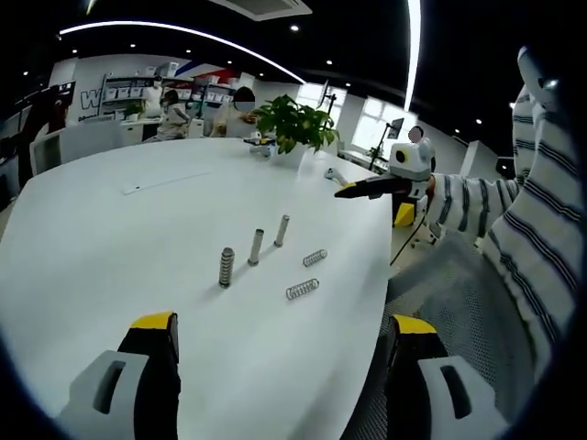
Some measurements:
Need the farther of point x=420, y=149 and point x=233, y=84 from the camera. Answer: Point x=233, y=84.
Depth-wise, how much farther is point x=271, y=86 than point x=343, y=358? Answer: Around 205.5 in.
Is point x=204, y=284 at a shallower depth than point x=142, y=182? Answer: Yes.
